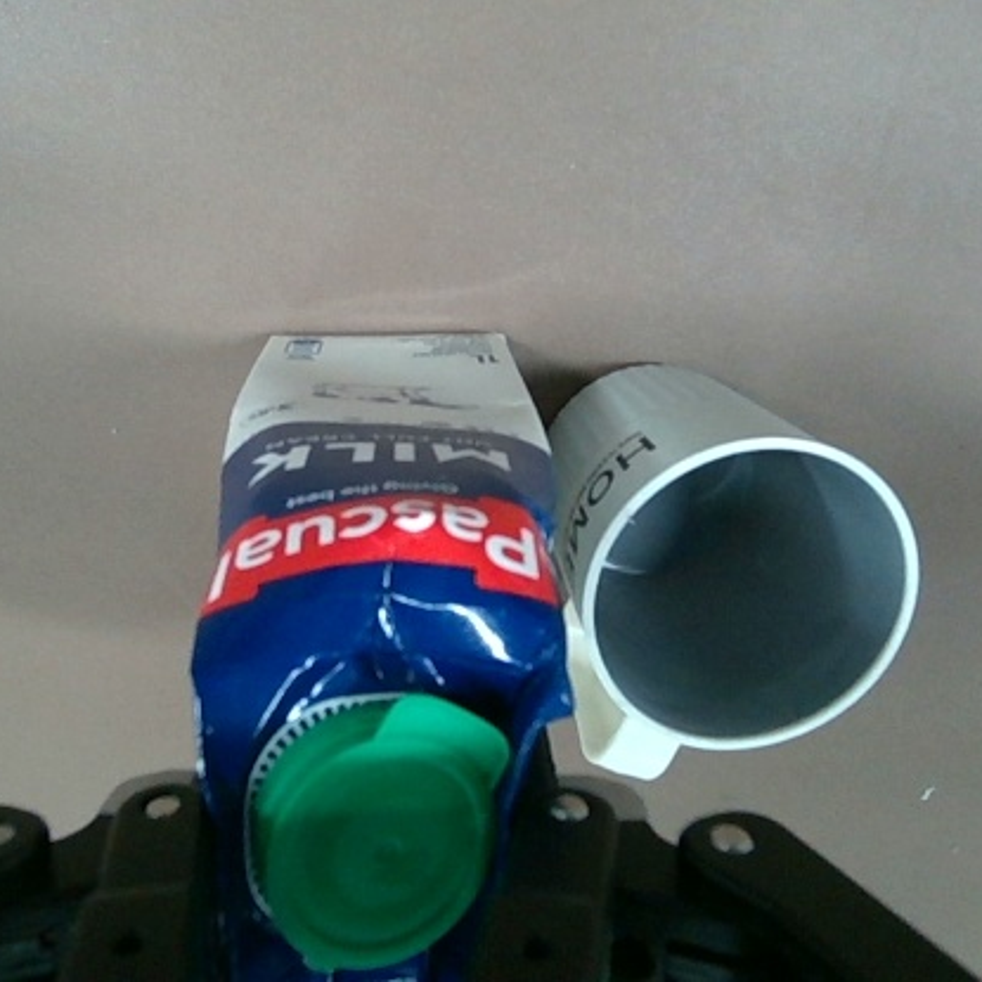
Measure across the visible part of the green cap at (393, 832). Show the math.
Real size ≈ 3.0 cm
Edge pixels: (244, 832), (493, 832)
Size in the image = 493 - 244 = 249 px
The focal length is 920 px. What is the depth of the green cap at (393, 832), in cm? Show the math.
Depth = focal length · real size / size in the image = 920 · 3.0 / 249 = 11.1 cm
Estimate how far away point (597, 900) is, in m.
0.09
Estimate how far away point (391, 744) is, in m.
0.11
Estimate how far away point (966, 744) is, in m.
0.34
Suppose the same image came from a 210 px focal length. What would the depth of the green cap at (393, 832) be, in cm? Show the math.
Depth = focal length · real size / size in the image = 210 · 3.0 / 249 = 2.5 cm
